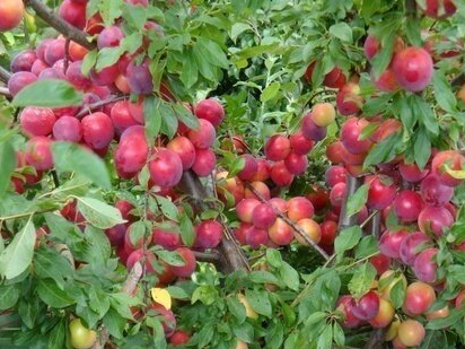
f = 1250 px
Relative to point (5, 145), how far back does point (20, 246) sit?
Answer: 1.3 feet
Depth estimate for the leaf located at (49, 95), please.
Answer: 3.3 feet
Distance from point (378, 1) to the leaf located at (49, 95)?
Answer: 1.9 feet
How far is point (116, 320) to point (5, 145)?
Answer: 1.8 feet
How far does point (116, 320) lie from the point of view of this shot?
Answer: 4.9 feet
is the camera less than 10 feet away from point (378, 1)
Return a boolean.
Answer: true
